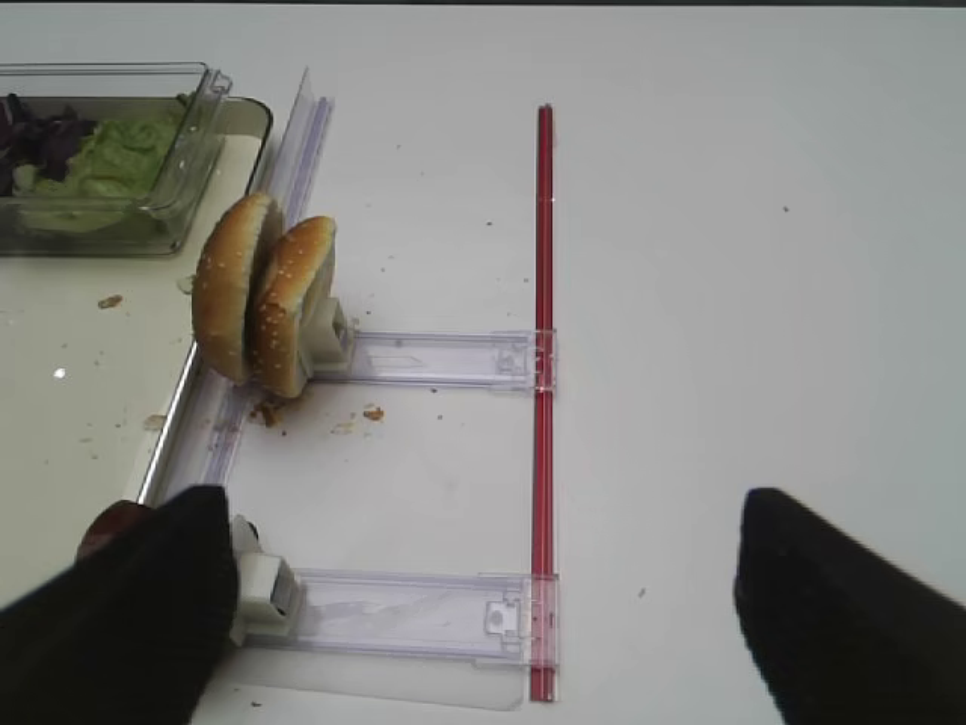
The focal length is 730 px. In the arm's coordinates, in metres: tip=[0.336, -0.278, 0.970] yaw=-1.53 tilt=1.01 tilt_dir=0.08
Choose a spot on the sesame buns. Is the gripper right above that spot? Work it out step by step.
Sesame buns: at (269, 302)
Where the gripper would land: below the picture
Offset right in the picture ≈ -0.099 m
Offset up in the picture ≈ 0.154 m
Picture right, in the arm's axes = (cos(yaw), sin(yaw)) = (cos(-1.53), sin(-1.53)) = (0.041, -0.999)
Picture up, in the arm's axes = (-sin(yaw), cos(yaw)) = (0.999, 0.041)
Move = offset right · picture right + offset up · picture up = -0.099 · (0.041, -0.999) + 0.154 · (0.999, 0.041) = (0.150, 0.105) m
Goal = tip + move = (0.336, -0.278) + (0.150, 0.105) = (0.486, -0.173) m
Distance to move = √(0.150² + 0.105²) = 0.183 m
Lined up (within 0.02 m)? 0.183 ≥ 0.02, so no
